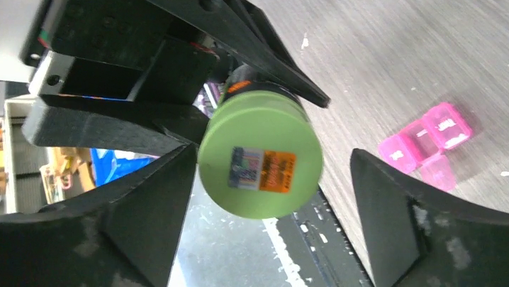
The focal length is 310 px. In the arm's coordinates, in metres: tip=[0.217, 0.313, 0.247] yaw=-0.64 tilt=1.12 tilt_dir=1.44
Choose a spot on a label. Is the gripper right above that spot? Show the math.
Label: pixel (261, 172)
Going straight down, the gripper lands at: (270, 152)
Error right in the image: about 0.016 m (as if seen from straight overhead; perspective puts the point's pixel left of the landing spot)
Error up in the image: about -0.006 m
Image right, in the arm's axes = (cos(yaw), sin(yaw)) = (cos(-0.64), sin(-0.64)) = (0.802, -0.597)
Image up, in the arm's axes = (-sin(yaw), cos(yaw)) = (0.597, 0.802)
Move = error right * image right + error up * image up = 0.016 * (0.802, -0.597) + (-0.006) * (0.597, 0.802) = (0.009, -0.014) m
Target = tip + move = (0.217, 0.313) + (0.009, -0.014) = (0.226, 0.299) m
Distance to move = sqrt(0.009^2 + (-0.014)^2) = 0.017 m
Lined up (within 0.02 m)? 0.017 < 0.02, so yes
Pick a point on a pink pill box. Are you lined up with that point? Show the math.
Pink pill box: pixel (411, 150)
Going straight down, the gripper lands at: (270, 152)
Error right in the image: about -0.014 m (as if seen from straight overhead; perspective puts the point's pixel right of the landing spot)
Error up in the image: about -0.011 m
Image right, in the arm's axes = (cos(yaw), sin(yaw)) = (cos(-0.64), sin(-0.64)) = (0.802, -0.597)
Image up, in the arm's axes = (-sin(yaw), cos(yaw)) = (0.597, 0.802)
Move = error right * image right + error up * image up = -0.014 * (0.802, -0.597) + (-0.011) * (0.597, 0.802) = (-0.018, 0.000) m
Target = tip + move = (0.217, 0.313) + (-0.018, 0.000) = (0.199, 0.313) m
Distance to move = sqrt((-0.018)^2 + 0.000^2) = 0.018 m
Lined up (within 0.02 m)? 0.018 < 0.02, so yes
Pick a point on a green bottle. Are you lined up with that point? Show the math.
Green bottle: pixel (261, 152)
Going straight down, the gripper lands at: (270, 152)
Error right in the image: about 0.018 m (as if seen from straight overhead; perspective puts the point's pixel left of the landing spot)
Error up in the image: about 0.002 m
Image right, in the arm's axes = (cos(yaw), sin(yaw)) = (cos(-0.64), sin(-0.64)) = (0.802, -0.597)
Image up, in the arm's axes = (-sin(yaw), cos(yaw)) = (0.597, 0.802)
Move = error right * image right + error up * image up = 0.018 * (0.802, -0.597) + 0.002 * (0.597, 0.802) = (0.016, -0.009) m
Target = tip + move = (0.217, 0.313) + (0.016, -0.009) = (0.233, 0.304) m
Distance to move = sqrt(0.016^2 + (-0.009)^2) = 0.018 m
Lined up (within 0.02 m)? 0.018 < 0.02, so yes
